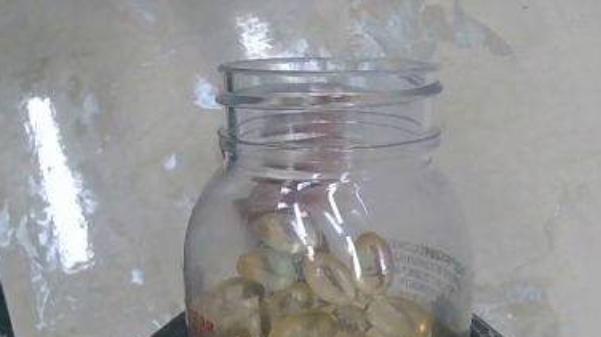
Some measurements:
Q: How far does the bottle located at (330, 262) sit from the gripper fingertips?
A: Close to 6.5 centimeters.
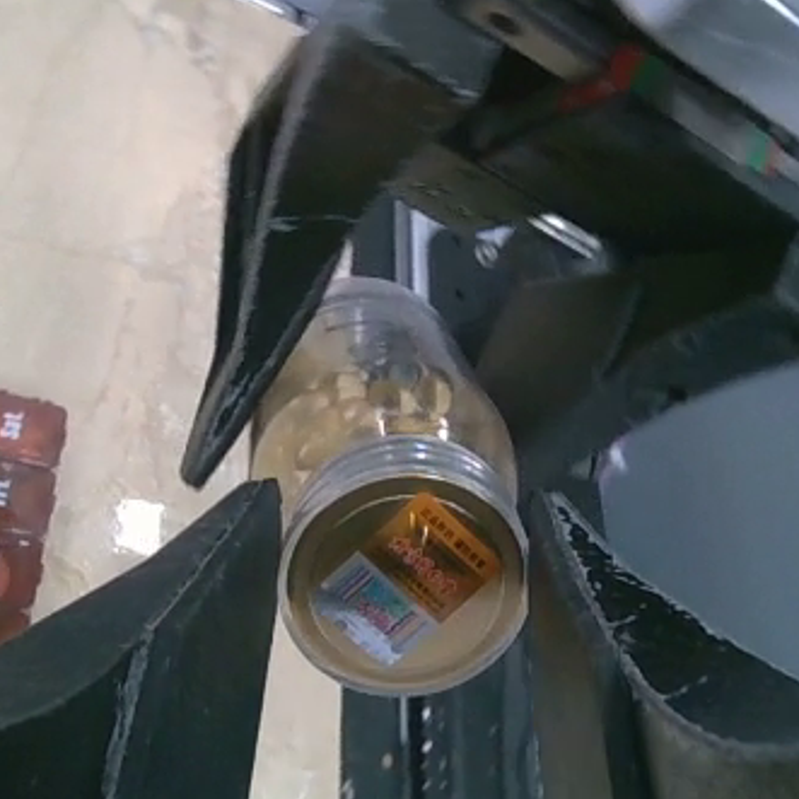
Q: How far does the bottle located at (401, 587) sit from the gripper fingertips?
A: Close to 1.2 centimeters.
